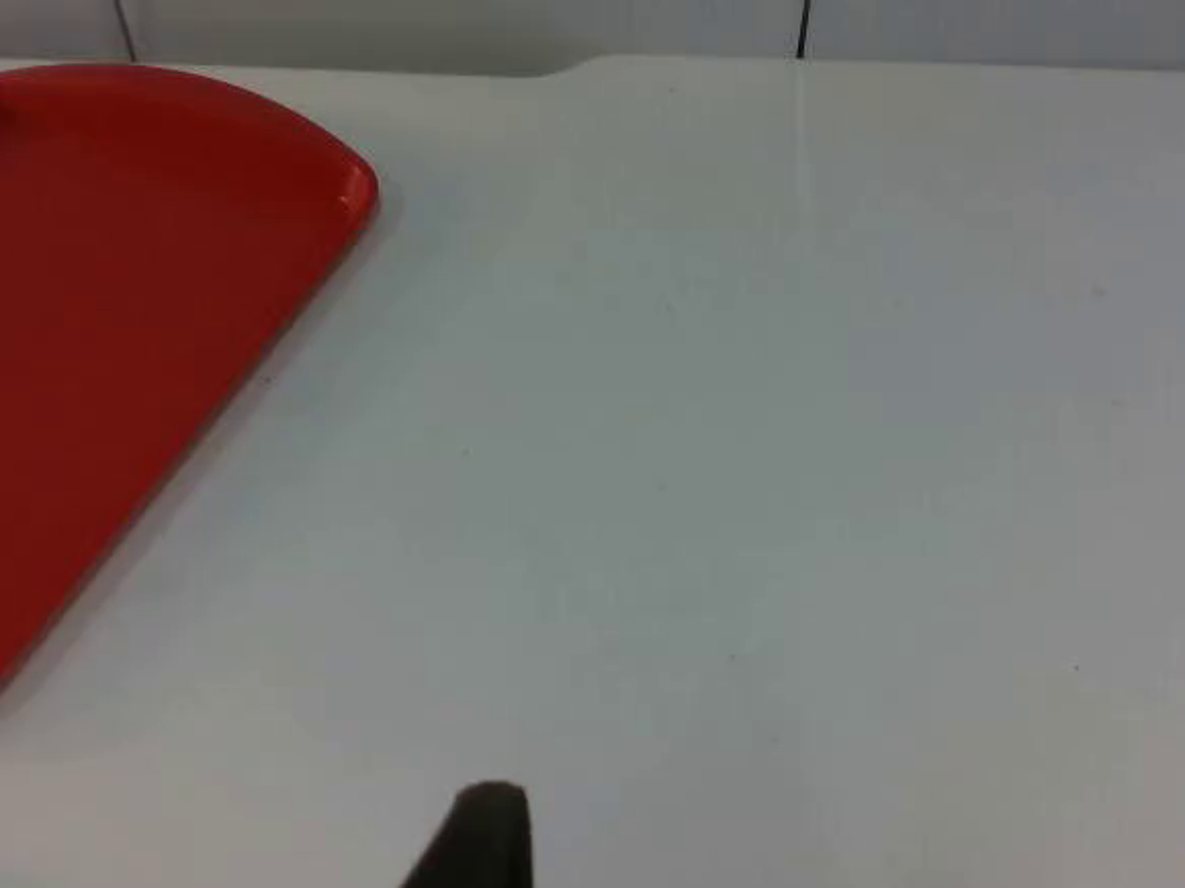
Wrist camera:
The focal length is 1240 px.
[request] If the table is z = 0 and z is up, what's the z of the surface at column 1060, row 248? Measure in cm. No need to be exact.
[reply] Roughly 0 cm.
